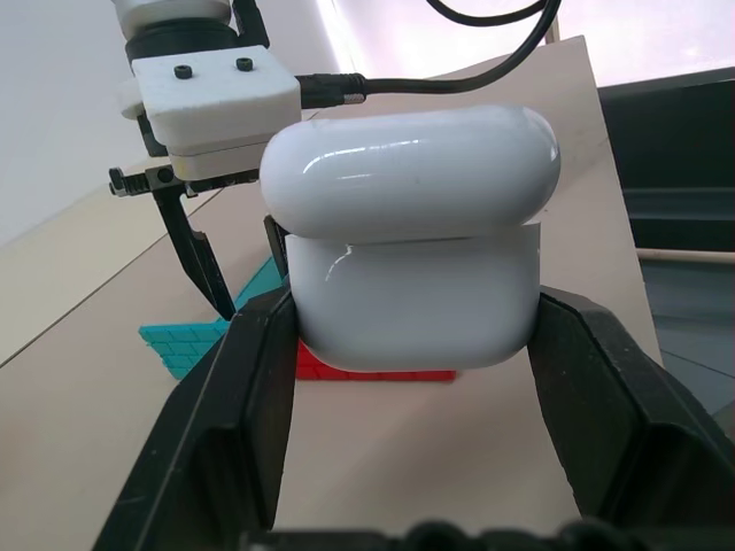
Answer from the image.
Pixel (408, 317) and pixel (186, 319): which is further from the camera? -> Pixel (186, 319) is further.
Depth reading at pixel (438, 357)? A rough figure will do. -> Estimated at 9 cm.
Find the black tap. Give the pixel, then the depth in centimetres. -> I can't tell, because I don't see any black tap.
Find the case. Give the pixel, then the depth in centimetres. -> (408, 253), 8 cm
